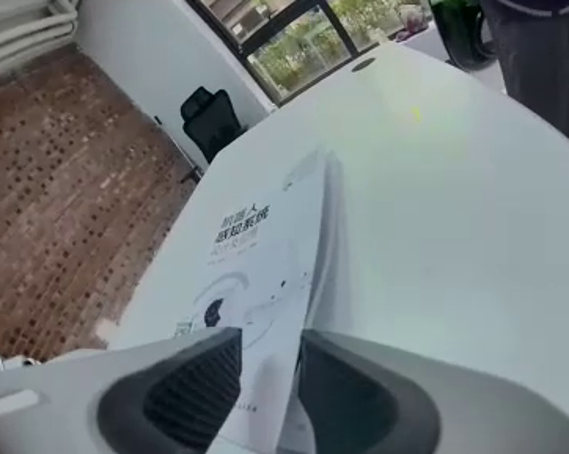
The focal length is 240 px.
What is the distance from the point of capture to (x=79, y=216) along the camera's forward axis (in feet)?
4.922

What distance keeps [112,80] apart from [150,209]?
1.539m

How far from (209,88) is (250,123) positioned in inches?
20.74

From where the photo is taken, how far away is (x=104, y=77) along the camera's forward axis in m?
1.860

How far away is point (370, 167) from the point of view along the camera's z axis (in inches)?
8.70

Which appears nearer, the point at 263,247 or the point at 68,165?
the point at 263,247

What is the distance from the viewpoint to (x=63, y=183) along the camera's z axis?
1434 mm

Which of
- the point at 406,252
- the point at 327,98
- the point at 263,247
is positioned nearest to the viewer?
the point at 406,252

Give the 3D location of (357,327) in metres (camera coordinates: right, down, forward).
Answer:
(0.043, 0.060, 0.134)

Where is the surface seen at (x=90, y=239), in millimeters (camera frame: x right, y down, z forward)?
(-1518, 117, 1535)

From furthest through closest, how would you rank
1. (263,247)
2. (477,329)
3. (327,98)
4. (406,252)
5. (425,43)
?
(425,43) > (327,98) > (263,247) > (406,252) > (477,329)

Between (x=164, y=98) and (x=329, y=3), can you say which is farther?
(x=164, y=98)

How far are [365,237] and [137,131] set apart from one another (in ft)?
8.833

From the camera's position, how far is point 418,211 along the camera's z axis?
0.157 meters

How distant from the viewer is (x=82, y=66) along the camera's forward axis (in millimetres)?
1655

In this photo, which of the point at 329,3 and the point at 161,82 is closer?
the point at 329,3

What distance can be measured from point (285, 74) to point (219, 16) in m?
0.864

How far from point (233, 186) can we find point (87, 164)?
6.707 feet

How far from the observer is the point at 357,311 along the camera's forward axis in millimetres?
140

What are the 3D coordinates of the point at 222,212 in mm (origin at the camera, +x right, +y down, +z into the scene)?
(-99, -22, 371)

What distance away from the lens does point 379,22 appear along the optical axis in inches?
63.81

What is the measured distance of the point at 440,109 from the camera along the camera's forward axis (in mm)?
207

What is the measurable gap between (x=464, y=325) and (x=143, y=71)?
283.5 centimetres
